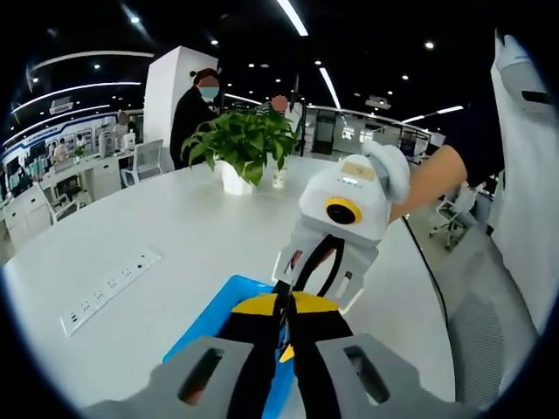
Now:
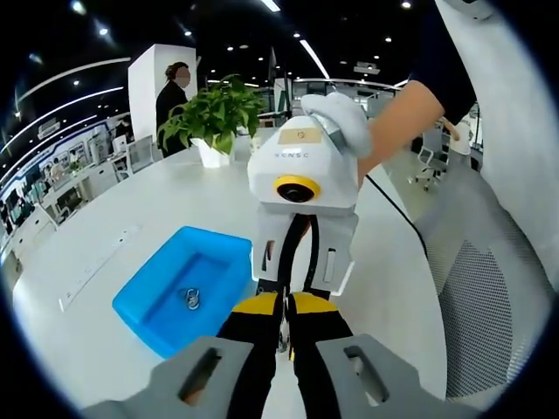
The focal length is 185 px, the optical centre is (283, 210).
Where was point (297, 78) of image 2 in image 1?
[309, 105]
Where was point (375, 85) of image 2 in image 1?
[383, 119]
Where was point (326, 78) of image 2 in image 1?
[337, 108]
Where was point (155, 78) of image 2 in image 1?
[175, 81]
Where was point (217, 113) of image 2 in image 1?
[254, 142]
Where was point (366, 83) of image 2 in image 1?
[375, 117]
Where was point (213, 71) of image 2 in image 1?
[230, 84]
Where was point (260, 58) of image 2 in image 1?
[278, 80]
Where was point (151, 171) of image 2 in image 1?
[164, 182]
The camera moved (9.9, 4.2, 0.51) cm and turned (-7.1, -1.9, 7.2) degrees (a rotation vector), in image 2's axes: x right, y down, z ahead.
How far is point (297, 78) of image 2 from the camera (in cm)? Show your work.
Match in image 1: (309, 105)
Lens distortion: too large to triangulate
Estimated depth ≈ 498.5 cm
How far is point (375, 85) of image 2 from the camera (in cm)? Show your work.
Match in image 1: (383, 119)
Lens distortion: too large to triangulate
Estimated depth ≈ 441.2 cm
